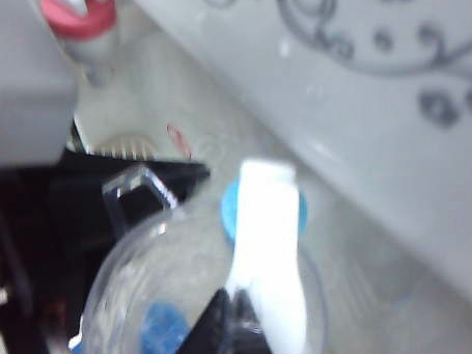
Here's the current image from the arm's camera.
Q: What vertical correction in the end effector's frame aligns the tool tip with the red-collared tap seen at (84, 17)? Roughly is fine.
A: Up 0.02 meters
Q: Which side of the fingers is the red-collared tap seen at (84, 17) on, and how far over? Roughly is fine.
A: Left 0.06 meters
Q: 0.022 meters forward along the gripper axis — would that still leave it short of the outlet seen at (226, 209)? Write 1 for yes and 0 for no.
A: 1
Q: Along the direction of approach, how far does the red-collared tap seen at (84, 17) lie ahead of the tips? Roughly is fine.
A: 0.10 meters
